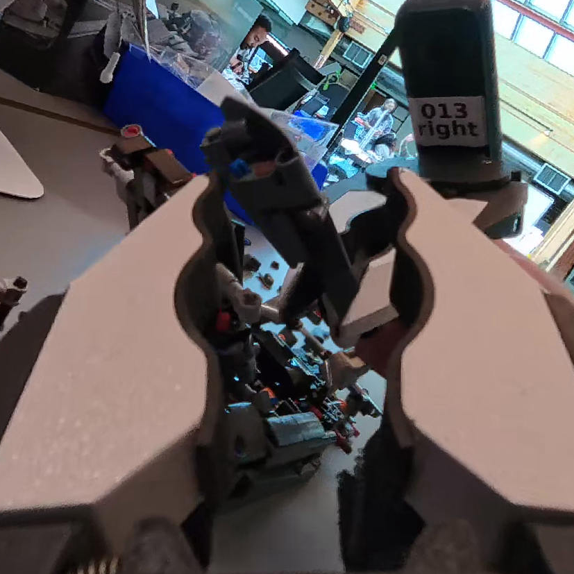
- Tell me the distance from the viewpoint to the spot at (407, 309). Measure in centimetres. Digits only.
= 10.5
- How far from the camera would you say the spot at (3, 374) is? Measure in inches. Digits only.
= 3.2
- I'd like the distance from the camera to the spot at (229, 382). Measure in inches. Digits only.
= 10.2
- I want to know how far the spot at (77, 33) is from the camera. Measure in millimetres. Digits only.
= 644
